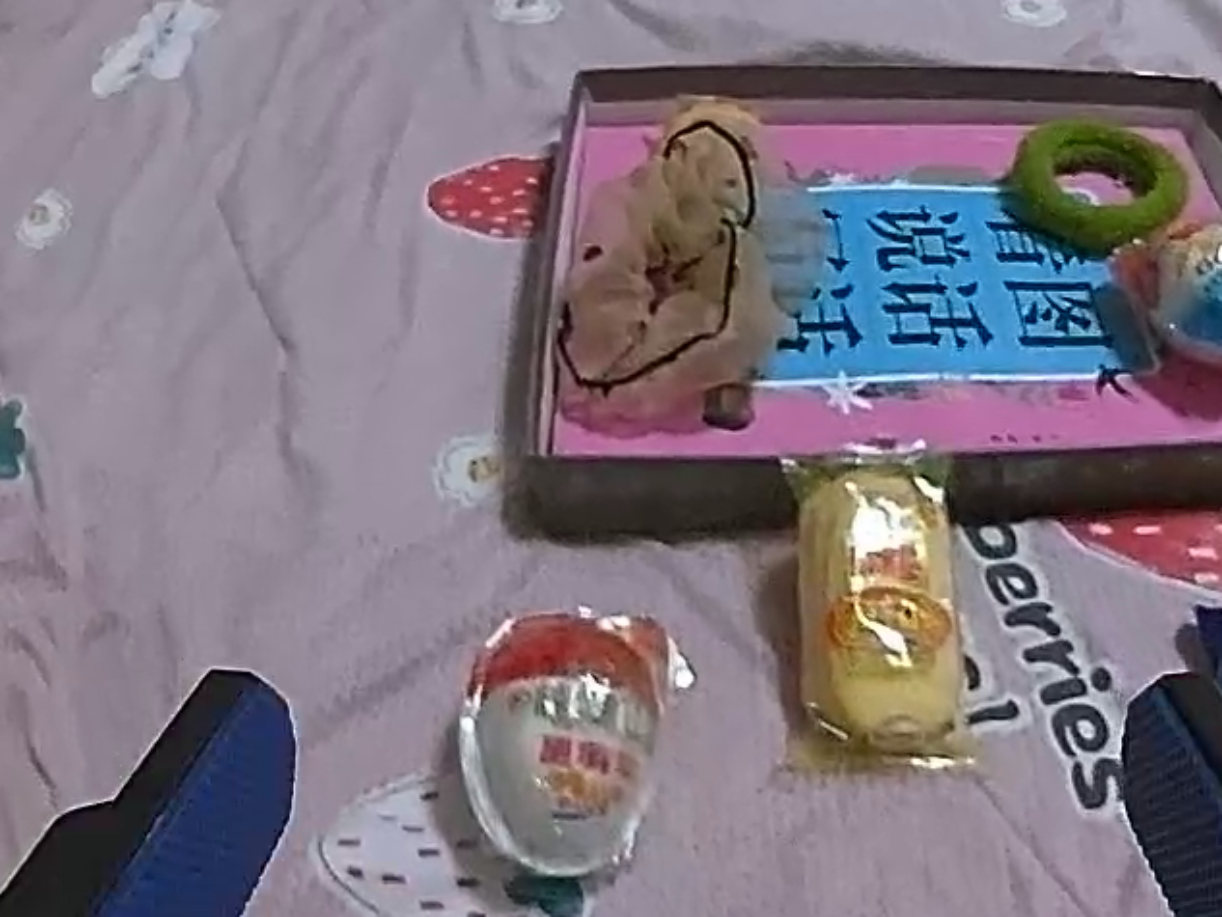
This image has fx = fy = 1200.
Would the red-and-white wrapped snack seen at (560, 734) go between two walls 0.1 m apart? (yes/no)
yes
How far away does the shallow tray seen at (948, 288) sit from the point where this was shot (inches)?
18.4
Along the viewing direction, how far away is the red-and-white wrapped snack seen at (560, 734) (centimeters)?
28.0
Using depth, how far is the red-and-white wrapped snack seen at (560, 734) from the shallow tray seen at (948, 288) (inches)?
10.1
